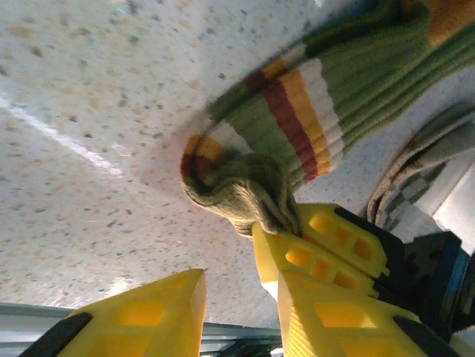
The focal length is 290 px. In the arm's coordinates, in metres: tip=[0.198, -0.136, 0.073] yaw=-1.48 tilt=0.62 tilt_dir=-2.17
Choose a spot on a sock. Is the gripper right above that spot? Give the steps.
Sock: pixel (284, 128)
Going straight down, the gripper lands at: (180, 172)
Error right in the image ≈ 0.053 m
Error up in the image ≈ 0.005 m
Image right, in the arm's axes = (cos(yaw), sin(yaw)) = (cos(-1.48), sin(-1.48)) = (0.091, -0.996)
Image up, in the arm's axes = (-sin(yaw), cos(yaw)) = (0.996, 0.091)
Move = error right × image right + error up × image up = 0.053 × (0.091, -0.996) + 0.005 × (0.996, 0.091) = (0.010, -0.052) m
New position = tip + move = (0.198, -0.136) + (0.010, -0.052) = (0.208, -0.188) m
Distance to move = √(0.010² + (-0.052)²) = 0.053 m
Lined up (within 0.02 m)? 0.053 ≥ 0.02, so no
